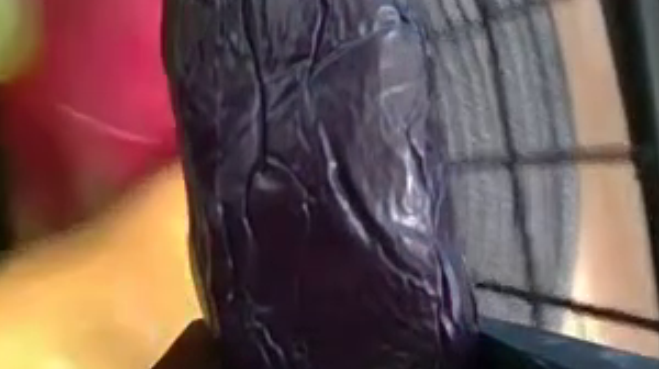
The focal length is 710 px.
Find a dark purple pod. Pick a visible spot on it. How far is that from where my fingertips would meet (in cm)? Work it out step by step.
Where the fingertips would meet: pixel (336, 345), depth ≈ 10.9 cm
Dark purple pod: pixel (330, 275), depth ≈ 8.0 cm
Ahead = object depth - fingertip depth = 8.0 - 10.9 = -2.9 cm
Right of the fingertips ≈ -0.3 cm
Down from the fingertips ≈ -1.3 cm
Total distance = √(ahead² + right² + down²) = √((-2.9)² + (-0.3)² + (-1.3)²) = 3.2 cm
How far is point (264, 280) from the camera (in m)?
0.081
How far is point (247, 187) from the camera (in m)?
0.081
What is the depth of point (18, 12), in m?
0.100
